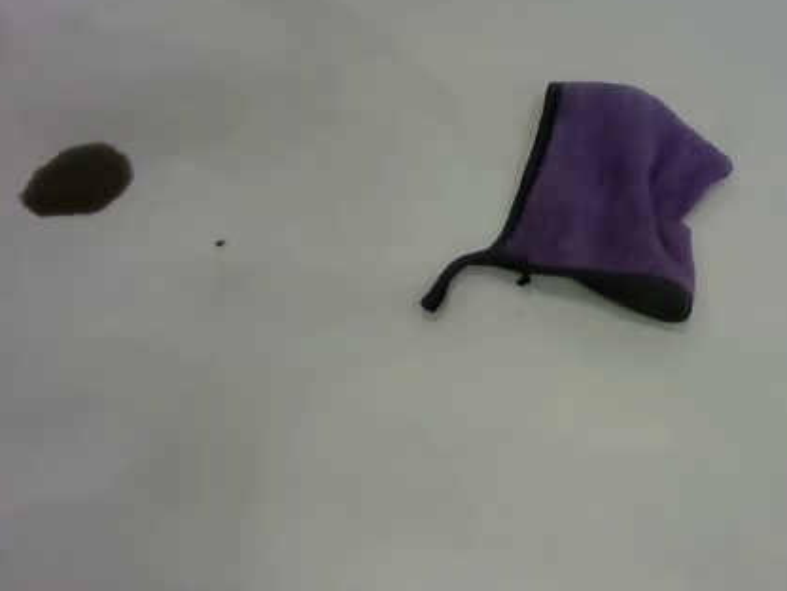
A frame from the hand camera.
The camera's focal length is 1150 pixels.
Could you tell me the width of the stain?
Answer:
5.2 centimeters
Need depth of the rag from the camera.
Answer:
57.0 centimeters
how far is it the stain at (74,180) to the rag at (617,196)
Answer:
27.2 centimeters
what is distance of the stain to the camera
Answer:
58.1 centimeters
